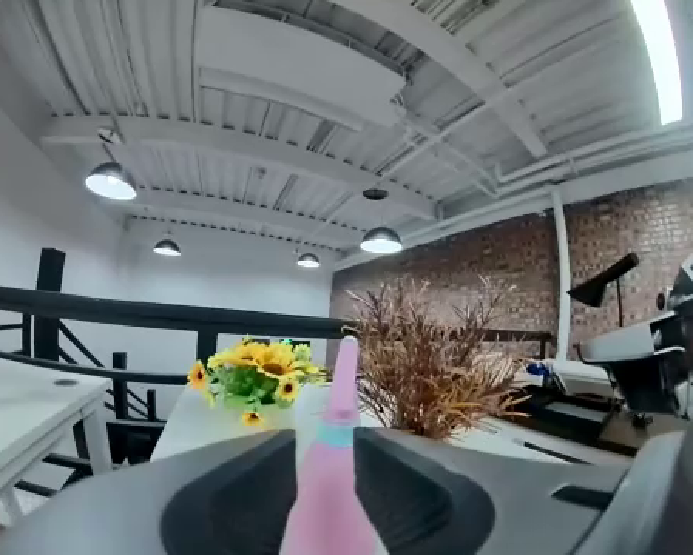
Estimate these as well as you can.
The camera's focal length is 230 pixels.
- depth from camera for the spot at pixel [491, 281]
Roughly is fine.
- Looks like 254 cm.
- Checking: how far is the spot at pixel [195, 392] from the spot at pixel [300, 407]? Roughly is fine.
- roughly 22 cm
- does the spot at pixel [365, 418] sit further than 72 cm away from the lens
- no
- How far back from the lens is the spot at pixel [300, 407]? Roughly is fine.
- 41 cm or so.
